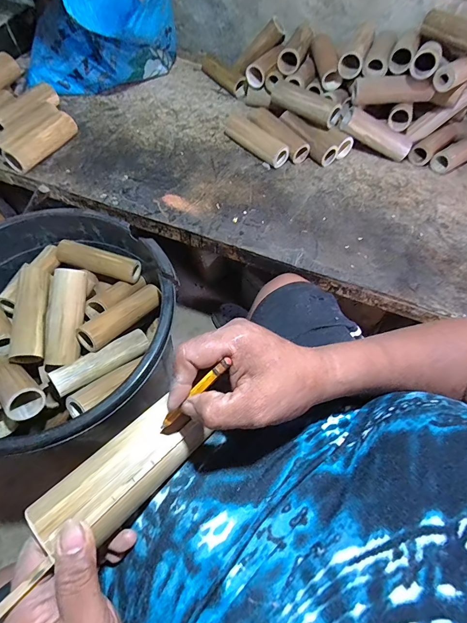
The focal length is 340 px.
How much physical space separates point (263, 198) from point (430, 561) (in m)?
0.717

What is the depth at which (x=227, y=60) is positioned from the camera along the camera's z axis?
3.517 ft

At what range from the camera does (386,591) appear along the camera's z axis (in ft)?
0.586

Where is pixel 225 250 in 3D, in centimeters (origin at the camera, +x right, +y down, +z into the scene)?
(-1.8, -13.1, 72.1)

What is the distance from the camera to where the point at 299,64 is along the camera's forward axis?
839 millimetres

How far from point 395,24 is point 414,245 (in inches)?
22.67

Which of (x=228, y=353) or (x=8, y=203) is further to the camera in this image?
(x=8, y=203)

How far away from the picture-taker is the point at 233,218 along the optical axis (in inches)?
29.06

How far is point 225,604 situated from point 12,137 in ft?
3.012

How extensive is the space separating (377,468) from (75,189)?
0.800 m

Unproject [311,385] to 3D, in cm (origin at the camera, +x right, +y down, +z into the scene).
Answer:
(5.8, 5.5, 25.1)

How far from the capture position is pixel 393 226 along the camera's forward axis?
0.756 meters

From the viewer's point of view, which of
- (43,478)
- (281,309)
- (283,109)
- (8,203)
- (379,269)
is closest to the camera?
(281,309)

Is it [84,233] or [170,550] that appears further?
[84,233]

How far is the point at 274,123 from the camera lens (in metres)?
0.847

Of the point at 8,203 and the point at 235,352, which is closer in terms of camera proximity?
the point at 235,352

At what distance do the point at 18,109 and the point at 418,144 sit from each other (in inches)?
39.82

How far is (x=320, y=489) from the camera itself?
0.253 metres

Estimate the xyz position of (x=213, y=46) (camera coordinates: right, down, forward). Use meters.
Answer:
(-0.063, -0.835, 1.054)

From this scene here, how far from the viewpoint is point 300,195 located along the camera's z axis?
0.787 metres

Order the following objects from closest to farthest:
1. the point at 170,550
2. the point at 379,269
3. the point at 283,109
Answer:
the point at 170,550 < the point at 379,269 < the point at 283,109

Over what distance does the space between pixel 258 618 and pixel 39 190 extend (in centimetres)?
87.4

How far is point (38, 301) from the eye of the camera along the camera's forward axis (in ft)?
2.107
